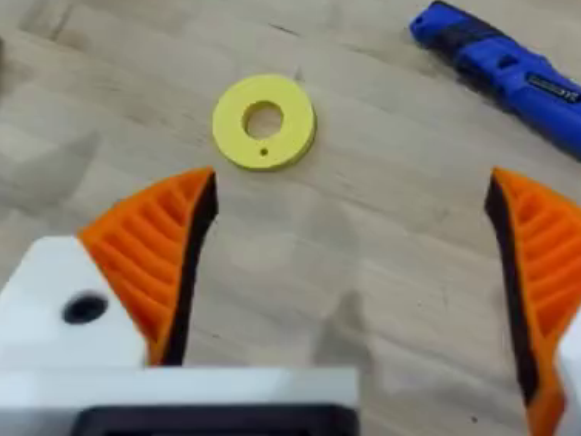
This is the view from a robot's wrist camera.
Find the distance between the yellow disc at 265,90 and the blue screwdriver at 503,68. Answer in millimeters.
approximately 206 mm

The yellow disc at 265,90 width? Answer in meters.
approximately 0.090 m

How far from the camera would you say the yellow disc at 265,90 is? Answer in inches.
approximately 19.8 in

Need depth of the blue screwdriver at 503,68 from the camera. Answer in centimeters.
approximately 47.3 cm

